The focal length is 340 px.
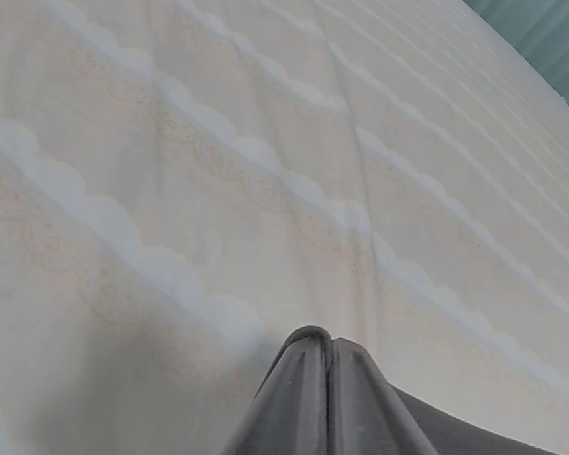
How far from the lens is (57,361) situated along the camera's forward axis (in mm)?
97

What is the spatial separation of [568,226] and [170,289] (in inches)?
16.81

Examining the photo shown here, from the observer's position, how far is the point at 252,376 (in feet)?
0.404

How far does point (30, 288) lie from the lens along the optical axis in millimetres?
102

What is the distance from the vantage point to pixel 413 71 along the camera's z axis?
318 mm

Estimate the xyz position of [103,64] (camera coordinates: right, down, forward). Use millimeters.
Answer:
(-96, -81, 156)

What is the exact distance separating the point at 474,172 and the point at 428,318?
0.544ft

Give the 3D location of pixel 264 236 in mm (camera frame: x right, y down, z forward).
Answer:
(-9, 4, 153)

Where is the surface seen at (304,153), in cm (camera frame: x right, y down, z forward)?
(1.1, -4.1, 18.8)

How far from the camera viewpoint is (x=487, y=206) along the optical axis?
254 millimetres

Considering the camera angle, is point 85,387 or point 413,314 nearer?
point 85,387

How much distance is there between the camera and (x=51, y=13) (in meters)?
0.153

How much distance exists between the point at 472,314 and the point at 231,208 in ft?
0.503

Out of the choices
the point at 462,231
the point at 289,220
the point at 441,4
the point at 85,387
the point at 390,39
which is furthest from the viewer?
the point at 441,4

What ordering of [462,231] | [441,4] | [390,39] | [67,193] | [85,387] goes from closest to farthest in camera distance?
[85,387], [67,193], [462,231], [390,39], [441,4]

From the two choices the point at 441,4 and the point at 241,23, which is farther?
the point at 441,4

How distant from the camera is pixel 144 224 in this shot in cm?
13.1

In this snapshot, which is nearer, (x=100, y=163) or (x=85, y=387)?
(x=85, y=387)

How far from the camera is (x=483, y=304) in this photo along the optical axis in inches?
7.72

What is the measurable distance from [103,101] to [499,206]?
30.2 centimetres

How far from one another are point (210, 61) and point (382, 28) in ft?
0.839

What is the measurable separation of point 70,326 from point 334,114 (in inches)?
7.40

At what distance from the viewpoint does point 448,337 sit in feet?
0.560
